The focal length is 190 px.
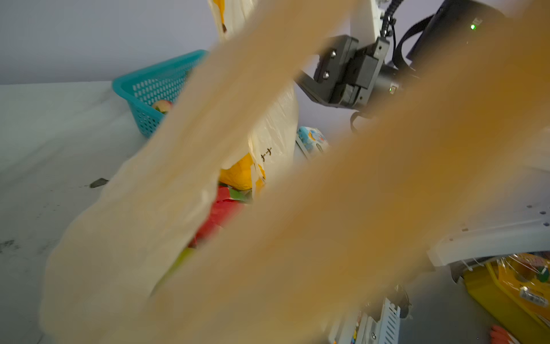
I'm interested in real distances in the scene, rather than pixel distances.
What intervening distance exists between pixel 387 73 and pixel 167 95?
1.556ft

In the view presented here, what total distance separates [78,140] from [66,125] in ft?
0.141

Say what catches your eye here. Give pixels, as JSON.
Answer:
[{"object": "fruits", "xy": [238, 173]}, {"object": "bag", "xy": [327, 223]}]

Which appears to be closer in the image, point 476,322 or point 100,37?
point 100,37

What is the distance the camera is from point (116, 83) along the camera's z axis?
1.122 feet

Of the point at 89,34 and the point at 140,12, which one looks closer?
the point at 89,34

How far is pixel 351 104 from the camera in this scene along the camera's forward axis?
0.211m

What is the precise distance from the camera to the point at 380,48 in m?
0.194

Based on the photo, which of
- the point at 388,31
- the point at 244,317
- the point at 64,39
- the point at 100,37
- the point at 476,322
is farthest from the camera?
the point at 476,322

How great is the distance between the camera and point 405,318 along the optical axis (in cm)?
42.4

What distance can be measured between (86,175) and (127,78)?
0.588 ft

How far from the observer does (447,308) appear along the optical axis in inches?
19.56

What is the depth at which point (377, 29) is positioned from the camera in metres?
0.202

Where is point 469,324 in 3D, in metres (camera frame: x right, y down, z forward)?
(0.509, 0.371, 0.493)

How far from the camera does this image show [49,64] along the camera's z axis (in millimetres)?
404

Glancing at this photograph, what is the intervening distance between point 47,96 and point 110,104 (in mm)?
97

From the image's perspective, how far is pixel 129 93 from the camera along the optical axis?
0.372 metres

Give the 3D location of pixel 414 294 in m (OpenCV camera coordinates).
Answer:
(0.357, 0.288, 0.475)
